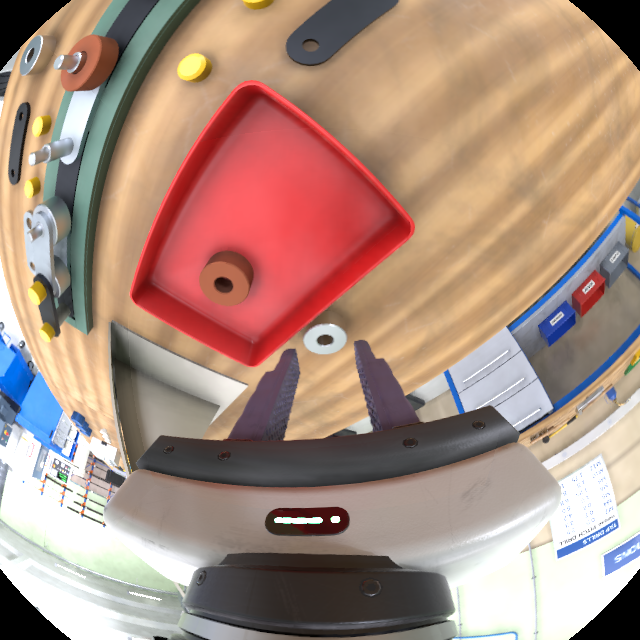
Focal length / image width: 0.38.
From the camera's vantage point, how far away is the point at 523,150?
11.1 centimetres

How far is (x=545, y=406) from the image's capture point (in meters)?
0.85

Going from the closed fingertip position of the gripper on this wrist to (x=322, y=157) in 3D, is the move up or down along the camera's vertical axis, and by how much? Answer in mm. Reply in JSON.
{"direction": "up", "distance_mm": 132}

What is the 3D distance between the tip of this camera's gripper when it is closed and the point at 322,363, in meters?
0.07

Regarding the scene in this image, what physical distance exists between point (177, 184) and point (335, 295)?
0.12 meters

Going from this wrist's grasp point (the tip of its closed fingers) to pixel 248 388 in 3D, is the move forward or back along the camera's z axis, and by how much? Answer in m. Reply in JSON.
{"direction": "forward", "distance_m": 0.096}

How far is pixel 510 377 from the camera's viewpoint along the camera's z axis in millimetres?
1117

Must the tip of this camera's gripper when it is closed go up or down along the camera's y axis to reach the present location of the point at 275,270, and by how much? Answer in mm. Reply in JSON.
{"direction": "up", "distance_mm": 70}

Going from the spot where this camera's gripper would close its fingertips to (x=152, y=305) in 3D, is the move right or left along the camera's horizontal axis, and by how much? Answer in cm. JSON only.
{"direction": "left", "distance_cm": 14.4}

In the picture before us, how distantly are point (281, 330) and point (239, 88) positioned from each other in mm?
177

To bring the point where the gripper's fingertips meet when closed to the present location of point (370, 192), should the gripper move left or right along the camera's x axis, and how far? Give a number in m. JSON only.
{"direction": "right", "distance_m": 0.028}

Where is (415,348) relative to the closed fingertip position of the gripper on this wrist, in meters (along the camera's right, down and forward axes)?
(0.102, 0.000, 0.054)

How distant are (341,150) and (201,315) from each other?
17.6 centimetres

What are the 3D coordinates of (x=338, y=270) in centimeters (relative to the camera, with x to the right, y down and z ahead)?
(1.4, -3.7, 18.0)

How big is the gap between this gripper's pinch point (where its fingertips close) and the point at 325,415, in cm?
19.5

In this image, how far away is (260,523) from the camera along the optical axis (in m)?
0.04

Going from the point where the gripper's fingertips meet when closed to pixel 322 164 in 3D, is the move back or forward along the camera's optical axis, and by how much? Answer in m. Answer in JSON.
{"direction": "back", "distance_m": 0.075}

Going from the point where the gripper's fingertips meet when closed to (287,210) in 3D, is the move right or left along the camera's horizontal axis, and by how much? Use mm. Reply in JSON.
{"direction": "left", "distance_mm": 27}

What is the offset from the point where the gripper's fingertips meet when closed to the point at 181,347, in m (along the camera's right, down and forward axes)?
(-0.162, -0.001, 0.039)

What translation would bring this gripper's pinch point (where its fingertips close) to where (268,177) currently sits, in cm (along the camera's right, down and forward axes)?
(-3.8, -12.3, -7.1)
